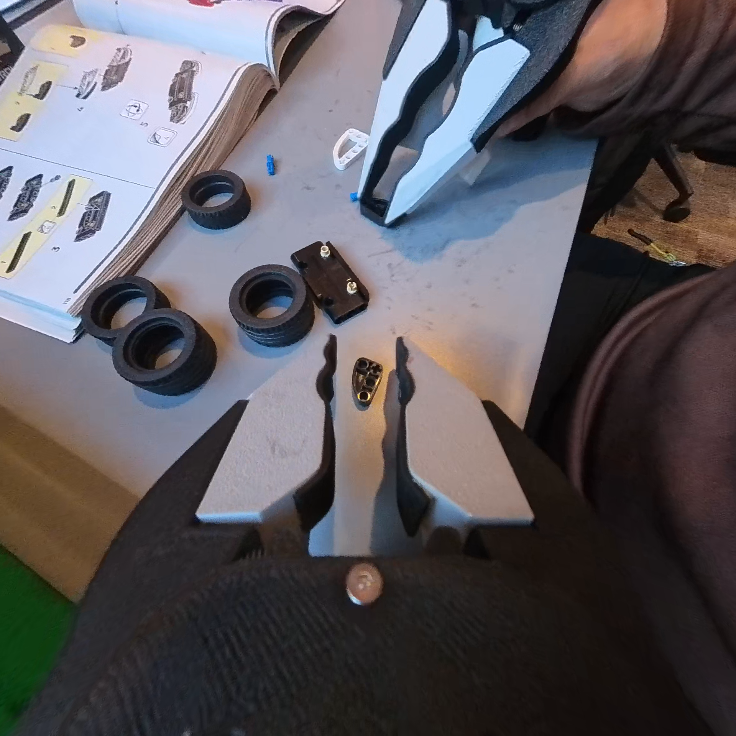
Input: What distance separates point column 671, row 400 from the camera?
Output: 0.165m
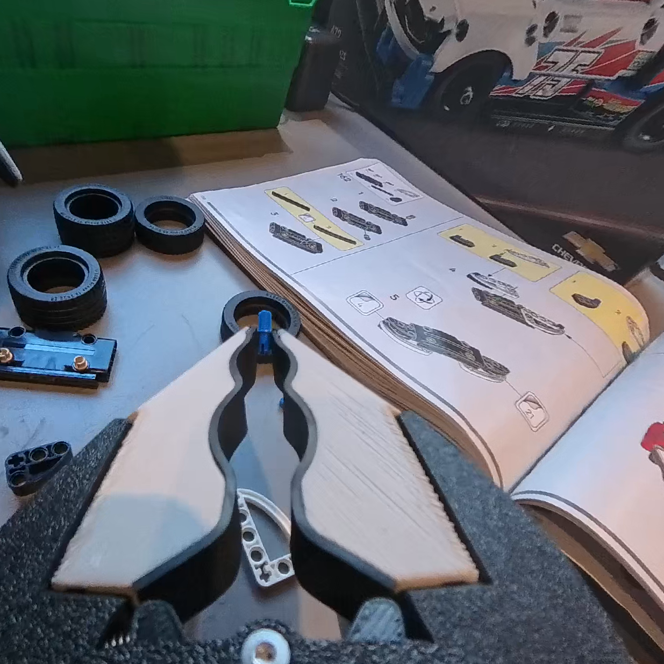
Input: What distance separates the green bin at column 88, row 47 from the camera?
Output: 0.275m
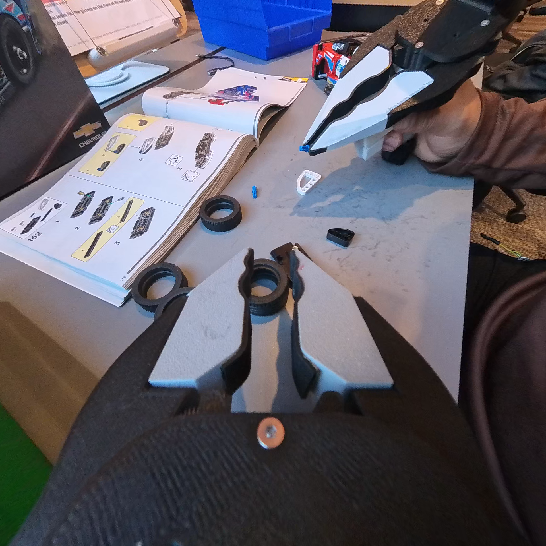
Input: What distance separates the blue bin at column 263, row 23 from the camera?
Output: 0.469m
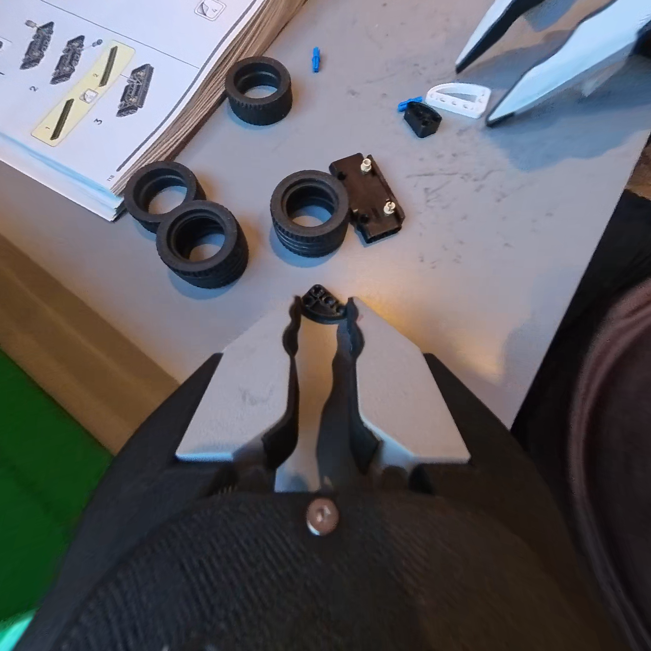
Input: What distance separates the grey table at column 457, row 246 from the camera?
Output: 0.164m
